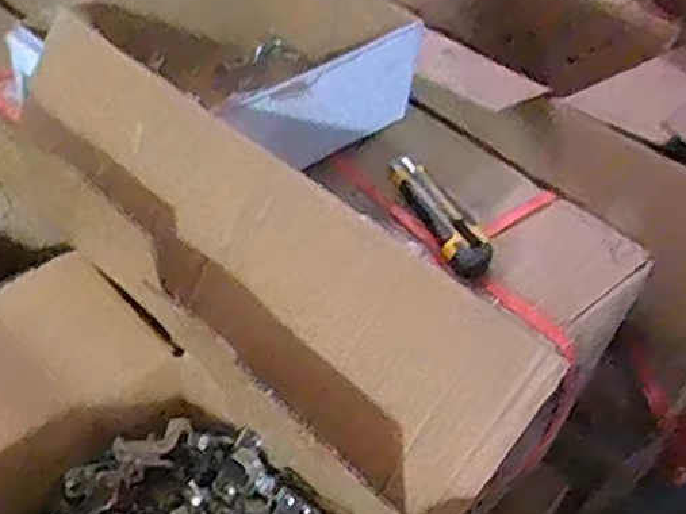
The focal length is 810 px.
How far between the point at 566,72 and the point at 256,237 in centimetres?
75.1

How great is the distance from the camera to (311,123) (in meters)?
0.73

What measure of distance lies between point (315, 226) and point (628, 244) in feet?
1.09

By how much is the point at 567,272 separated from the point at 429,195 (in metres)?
0.14

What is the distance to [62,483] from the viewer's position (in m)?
0.55

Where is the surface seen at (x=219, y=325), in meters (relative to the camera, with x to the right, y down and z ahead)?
(-0.091, 0.051, 0.583)

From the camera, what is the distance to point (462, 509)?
0.47m

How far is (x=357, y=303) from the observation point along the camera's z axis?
51.8 centimetres

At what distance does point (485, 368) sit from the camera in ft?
1.57

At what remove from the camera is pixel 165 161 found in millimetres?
584

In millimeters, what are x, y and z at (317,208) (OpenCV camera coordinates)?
(-18, -29, 527)

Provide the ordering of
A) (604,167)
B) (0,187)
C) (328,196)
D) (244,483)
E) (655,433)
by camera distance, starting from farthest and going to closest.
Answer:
(655,433) > (604,167) > (0,187) > (244,483) > (328,196)

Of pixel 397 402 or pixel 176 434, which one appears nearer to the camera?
pixel 397 402

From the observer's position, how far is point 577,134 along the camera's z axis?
799 mm

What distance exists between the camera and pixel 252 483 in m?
0.59

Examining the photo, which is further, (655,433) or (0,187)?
(655,433)

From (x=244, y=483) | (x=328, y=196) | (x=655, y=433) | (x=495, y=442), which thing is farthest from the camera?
(x=655, y=433)

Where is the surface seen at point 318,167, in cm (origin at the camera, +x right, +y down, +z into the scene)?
(-2.4, -8.0, 75.7)

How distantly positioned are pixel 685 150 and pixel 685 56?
0.858 ft

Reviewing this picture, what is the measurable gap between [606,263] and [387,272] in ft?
0.93

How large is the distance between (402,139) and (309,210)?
1.042ft

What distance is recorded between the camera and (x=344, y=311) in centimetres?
52.1

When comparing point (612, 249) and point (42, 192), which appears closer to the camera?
point (42, 192)
